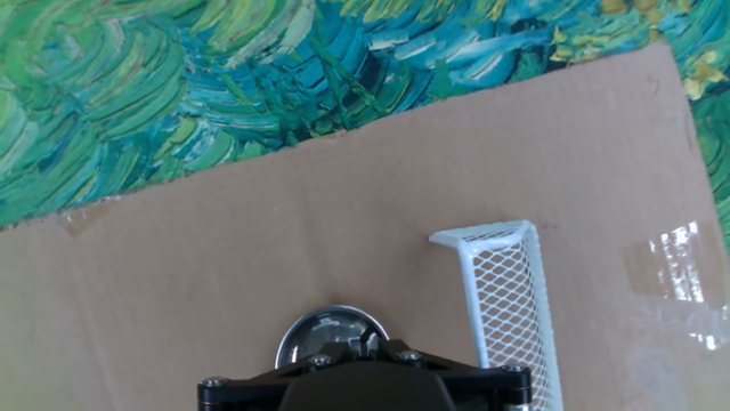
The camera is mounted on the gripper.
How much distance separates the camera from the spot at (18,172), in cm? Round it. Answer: 27 cm
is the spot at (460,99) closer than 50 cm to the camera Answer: Yes
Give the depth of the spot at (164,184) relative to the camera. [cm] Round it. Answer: 27 cm
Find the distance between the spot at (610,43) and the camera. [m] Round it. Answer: 0.30 m
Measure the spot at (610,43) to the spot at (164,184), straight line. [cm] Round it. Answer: 26 cm
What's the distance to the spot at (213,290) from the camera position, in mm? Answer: 272 mm
